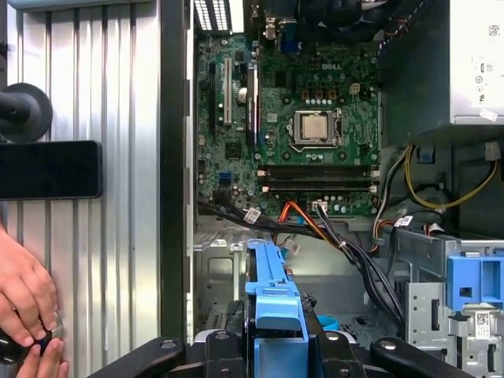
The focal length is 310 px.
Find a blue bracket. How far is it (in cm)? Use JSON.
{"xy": [279, 307], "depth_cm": 12.1}
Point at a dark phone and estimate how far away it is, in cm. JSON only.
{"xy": [44, 169], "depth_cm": 42.2}
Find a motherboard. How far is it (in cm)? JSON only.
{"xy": [289, 121], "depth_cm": 41.7}
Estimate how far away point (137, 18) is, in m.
0.436
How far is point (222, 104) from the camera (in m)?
0.410
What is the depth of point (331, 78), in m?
0.413
